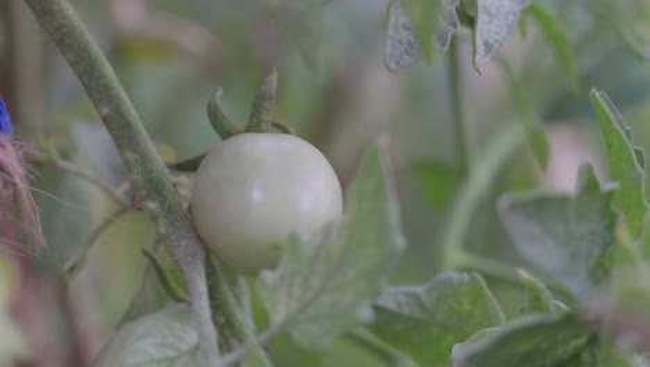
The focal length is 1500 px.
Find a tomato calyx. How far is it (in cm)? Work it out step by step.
Position in the image: (256, 111)
Edges: (210, 123), (274, 104)
Size in the image = √((274 − 210)² + (123 − 104)²) = 67 px
Actual size ≈ 1.3 cm
Depth = focal length × actual size ÷ size in the image = 1500 × 1.3 ÷ 67 = 29.1 cm
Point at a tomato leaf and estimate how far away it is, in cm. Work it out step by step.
Position in the image: (339, 263)
Edges: (292, 335), (386, 159)
Size in the image = √((386 − 292)² + (335 − 159)²) = 200 px
Actual size ≈ 3.3 cm
Depth = focal length × actual size ÷ size in the image = 1500 × 3.3 ÷ 200 = 24.8 cm
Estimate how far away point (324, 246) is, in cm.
25.1
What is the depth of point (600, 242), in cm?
28.4
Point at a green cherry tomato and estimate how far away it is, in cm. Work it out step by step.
Position in the image: (261, 198)
Edges: (199, 231), (328, 163)
Size in the image = √((328 − 199)² + (231 − 163)²) = 146 px
Actual size ≈ 2.7 cm
Depth = focal length × actual size ÷ size in the image = 1500 × 2.7 ÷ 146 = 27.7 cm
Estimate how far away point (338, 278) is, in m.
0.250
